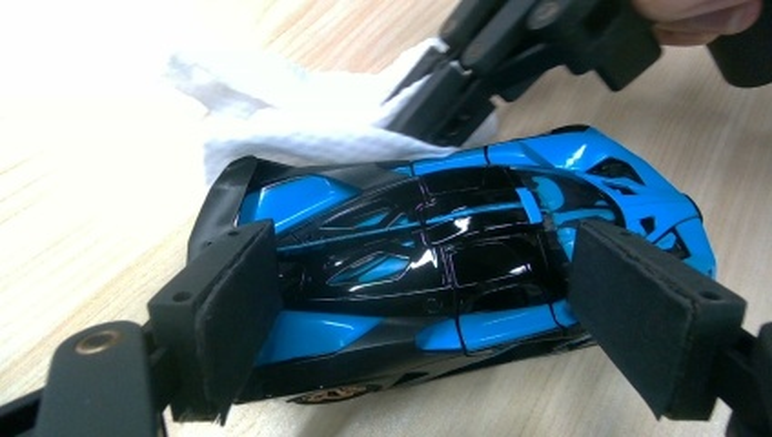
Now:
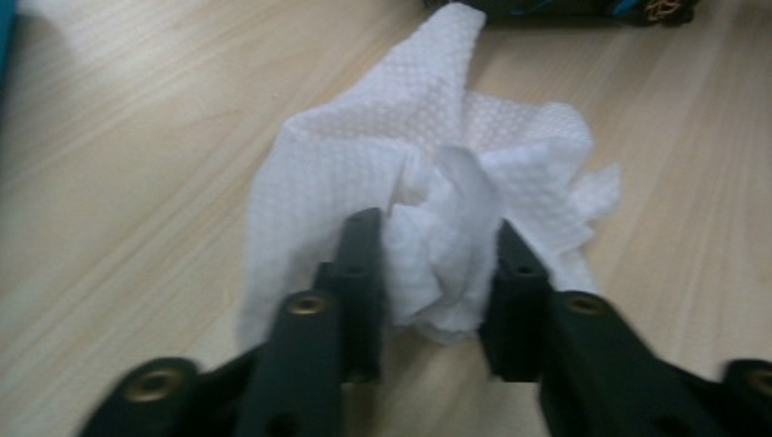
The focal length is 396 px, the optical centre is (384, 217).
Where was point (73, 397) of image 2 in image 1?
out of view
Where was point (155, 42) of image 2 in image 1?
out of view
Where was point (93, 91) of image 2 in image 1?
out of view
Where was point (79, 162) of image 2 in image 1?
out of view
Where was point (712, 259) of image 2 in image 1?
out of view
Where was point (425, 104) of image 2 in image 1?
out of view
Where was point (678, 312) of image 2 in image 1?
out of view
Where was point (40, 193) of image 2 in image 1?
out of view
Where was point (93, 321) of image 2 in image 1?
out of view
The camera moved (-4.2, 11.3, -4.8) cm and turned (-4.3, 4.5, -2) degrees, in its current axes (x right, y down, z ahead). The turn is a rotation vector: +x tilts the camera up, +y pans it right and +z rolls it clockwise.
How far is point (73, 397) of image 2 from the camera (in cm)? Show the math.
In image 1: out of view, so can't triangulate
Depth ≈ 9.2 cm
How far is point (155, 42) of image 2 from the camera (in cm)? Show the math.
In image 1: out of view, so can't triangulate
Depth ≈ 15.0 cm
